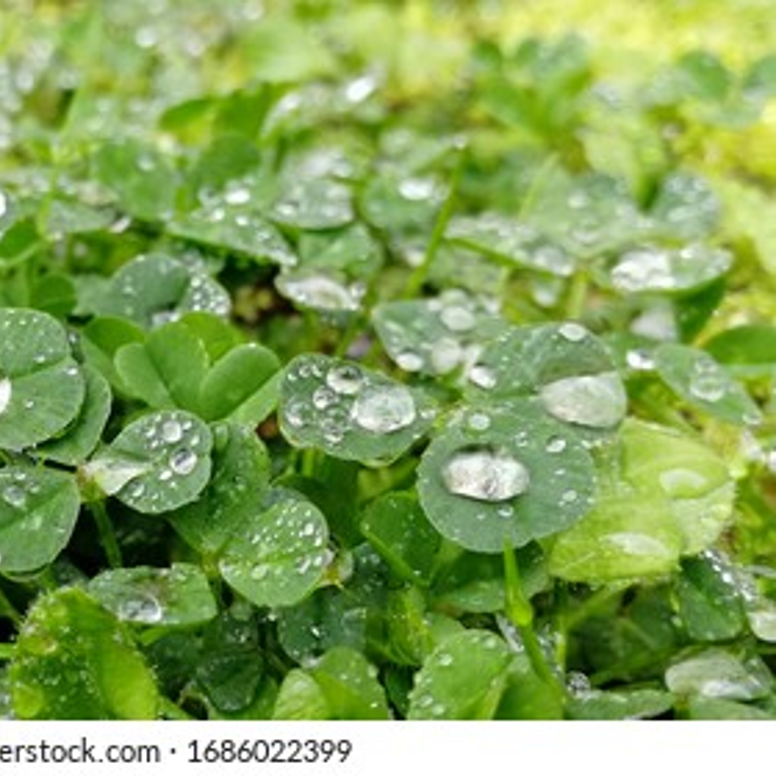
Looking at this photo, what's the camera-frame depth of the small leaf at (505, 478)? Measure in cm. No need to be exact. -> Approx. 14 centimetres
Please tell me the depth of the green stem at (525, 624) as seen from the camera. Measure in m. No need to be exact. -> Approx. 0.14 metres
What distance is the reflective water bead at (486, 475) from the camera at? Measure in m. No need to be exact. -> Approx. 0.15 metres
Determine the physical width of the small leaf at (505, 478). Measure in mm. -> Approx. 13 millimetres
